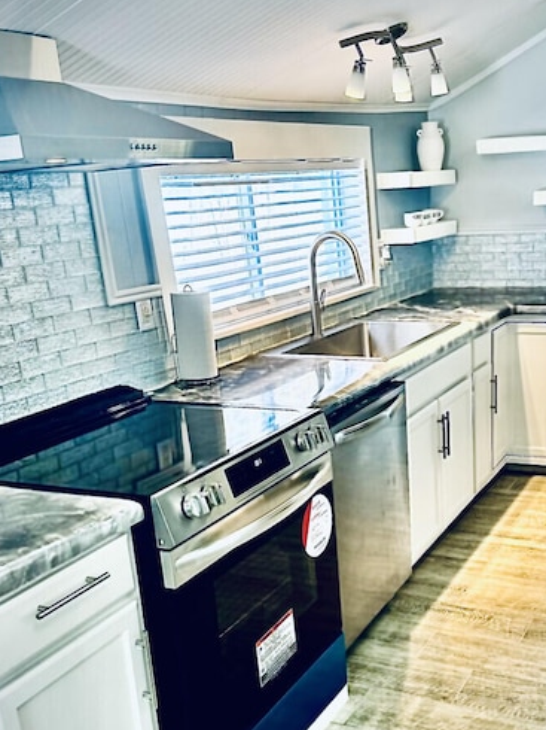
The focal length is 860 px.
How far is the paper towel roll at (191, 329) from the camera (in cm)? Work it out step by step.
Edge pixels: (190, 288), (198, 383)
Physical size ≈ 31.9 cm
Apparent size = √((198 − 190)² + (383 − 288)²) = 95 px
Depth = focal length × physical size / apparent size = 860 × 31.9 / 95 = 288.8 cm
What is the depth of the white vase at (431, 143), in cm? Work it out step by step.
Edge pixels: (431, 119), (431, 172)
Physical size ≈ 27.9 cm
Apparent size = 172 − 119 = 53 px
Depth = focal length × physical size / apparent size = 860 × 27.9 / 53 = 452.7 cm
